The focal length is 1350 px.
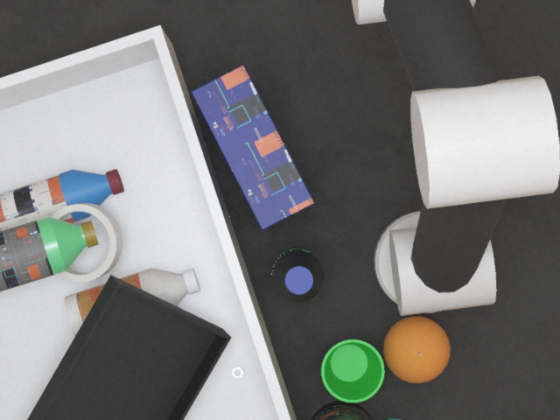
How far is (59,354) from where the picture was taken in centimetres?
167.6

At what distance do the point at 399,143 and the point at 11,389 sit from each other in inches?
22.50

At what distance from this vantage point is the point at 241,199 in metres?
1.679

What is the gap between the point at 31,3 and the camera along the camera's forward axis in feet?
5.511

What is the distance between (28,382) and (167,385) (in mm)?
202

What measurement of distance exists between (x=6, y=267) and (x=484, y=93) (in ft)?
2.233

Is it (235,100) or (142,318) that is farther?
(142,318)

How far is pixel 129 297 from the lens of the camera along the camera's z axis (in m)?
1.533

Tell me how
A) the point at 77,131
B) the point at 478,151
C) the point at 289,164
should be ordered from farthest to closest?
1. the point at 77,131
2. the point at 289,164
3. the point at 478,151

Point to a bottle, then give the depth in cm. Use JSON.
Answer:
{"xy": [57, 196], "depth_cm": 161.4}

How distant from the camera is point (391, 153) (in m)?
1.679

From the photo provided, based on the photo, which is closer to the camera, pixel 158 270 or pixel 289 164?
pixel 289 164

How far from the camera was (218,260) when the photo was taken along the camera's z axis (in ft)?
5.499

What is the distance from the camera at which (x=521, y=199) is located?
167.9 centimetres

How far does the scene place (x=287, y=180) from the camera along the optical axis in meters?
1.449

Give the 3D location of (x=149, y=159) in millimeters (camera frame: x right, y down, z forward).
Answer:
(-163, -63, 1676)

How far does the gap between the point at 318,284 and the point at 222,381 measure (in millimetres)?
228

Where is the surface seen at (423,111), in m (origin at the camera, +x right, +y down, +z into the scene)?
(0.112, -0.077, 1.051)
